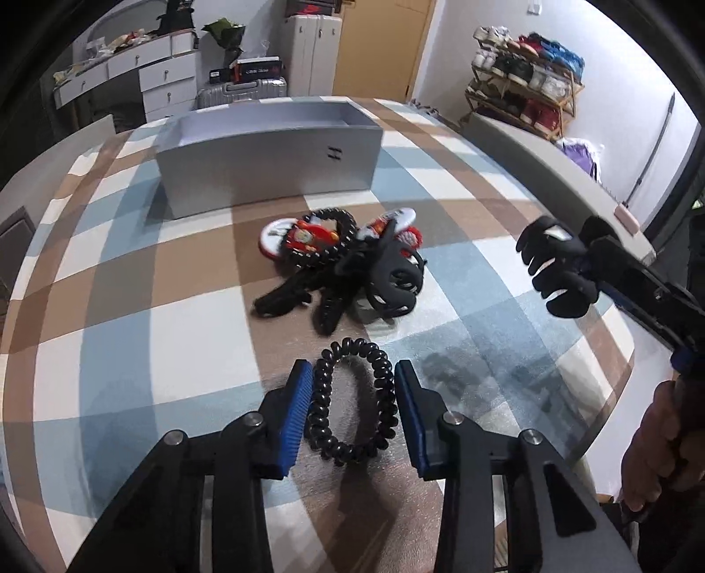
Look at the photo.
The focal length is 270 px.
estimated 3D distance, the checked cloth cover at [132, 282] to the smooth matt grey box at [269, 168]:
13.5cm
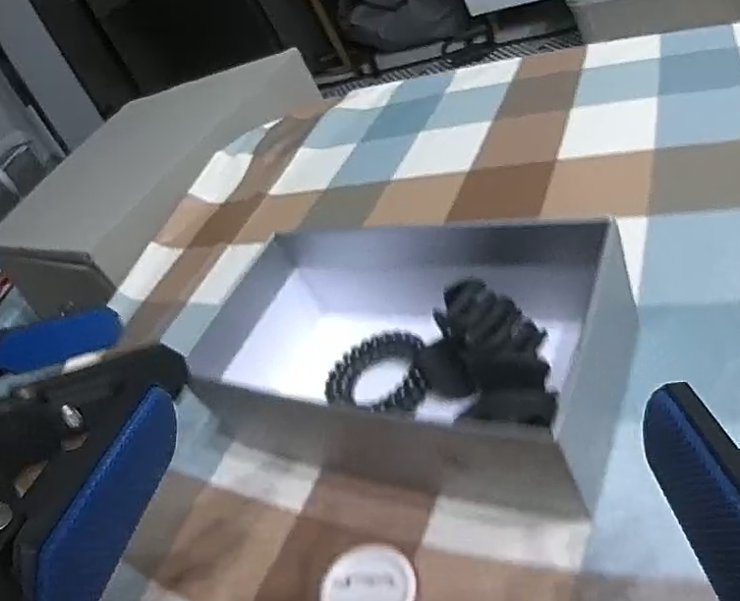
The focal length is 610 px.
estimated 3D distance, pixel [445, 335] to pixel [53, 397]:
15.5cm
